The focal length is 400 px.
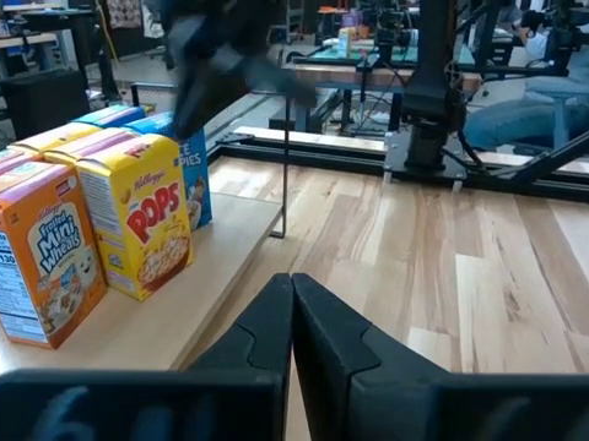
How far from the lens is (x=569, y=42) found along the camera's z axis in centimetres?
169.9

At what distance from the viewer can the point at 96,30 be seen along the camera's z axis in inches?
175.10

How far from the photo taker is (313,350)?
7.9cm

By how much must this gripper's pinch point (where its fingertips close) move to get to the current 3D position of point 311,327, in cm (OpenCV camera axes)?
(0.3, 0.2, -2.9)

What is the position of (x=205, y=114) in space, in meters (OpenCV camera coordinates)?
(-0.074, -0.087, 0.322)

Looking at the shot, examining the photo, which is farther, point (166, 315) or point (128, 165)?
point (166, 315)

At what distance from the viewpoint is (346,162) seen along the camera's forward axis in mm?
711

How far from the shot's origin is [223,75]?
0.932 ft

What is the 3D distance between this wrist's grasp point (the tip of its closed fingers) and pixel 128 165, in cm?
22.0

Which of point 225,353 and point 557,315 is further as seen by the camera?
point 557,315

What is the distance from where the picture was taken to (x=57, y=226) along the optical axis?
0.27 meters

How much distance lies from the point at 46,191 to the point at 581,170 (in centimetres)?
79.8

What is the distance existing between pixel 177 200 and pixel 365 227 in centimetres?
28.8

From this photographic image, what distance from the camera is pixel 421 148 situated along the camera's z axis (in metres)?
0.66

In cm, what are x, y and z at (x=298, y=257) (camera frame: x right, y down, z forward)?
(0.4, 4.5, 47.9)

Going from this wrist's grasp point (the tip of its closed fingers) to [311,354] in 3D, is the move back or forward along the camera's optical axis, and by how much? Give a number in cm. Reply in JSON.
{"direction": "back", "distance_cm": 2.8}

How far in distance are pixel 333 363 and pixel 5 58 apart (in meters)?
4.57

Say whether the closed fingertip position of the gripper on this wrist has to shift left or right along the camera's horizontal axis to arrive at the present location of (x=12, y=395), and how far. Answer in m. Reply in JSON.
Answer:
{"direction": "left", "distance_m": 0.025}

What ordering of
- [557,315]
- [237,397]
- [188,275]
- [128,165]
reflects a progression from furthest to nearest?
[557,315], [188,275], [128,165], [237,397]

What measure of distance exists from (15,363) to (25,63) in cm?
425.4

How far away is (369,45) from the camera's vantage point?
187.6 centimetres

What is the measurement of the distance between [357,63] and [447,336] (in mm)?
1589

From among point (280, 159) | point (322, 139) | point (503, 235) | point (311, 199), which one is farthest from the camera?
point (322, 139)

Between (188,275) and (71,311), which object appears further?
(188,275)

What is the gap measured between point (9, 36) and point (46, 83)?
27.80 inches

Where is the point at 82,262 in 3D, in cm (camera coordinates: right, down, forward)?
(-16.5, 3.3, 29.5)

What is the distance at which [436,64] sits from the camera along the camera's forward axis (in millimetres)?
567
